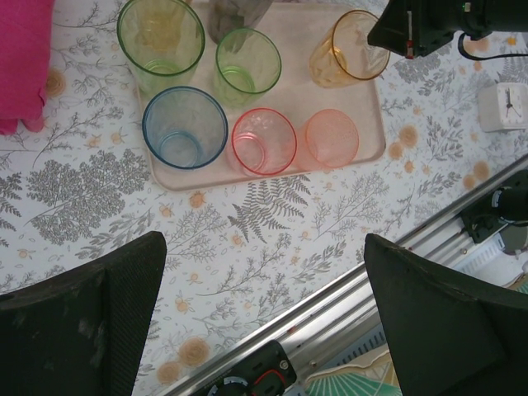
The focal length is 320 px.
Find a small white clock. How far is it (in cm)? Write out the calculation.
Pixel: (503, 102)
Edges: (503, 82), (503, 130)
Span in pixels = 130 − 82 = 48 px
Real span ≈ 9.3 cm
Distance from the camera = focal length × real span / span in pixels = 320 × 9.3 / 48 = 62.0 cm
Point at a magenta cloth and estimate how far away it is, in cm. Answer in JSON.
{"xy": [25, 18], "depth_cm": 35.5}
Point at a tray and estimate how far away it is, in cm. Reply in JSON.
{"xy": [295, 26], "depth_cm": 51.6}
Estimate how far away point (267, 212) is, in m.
0.49
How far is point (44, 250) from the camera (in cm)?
39.8
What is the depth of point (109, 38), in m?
0.43
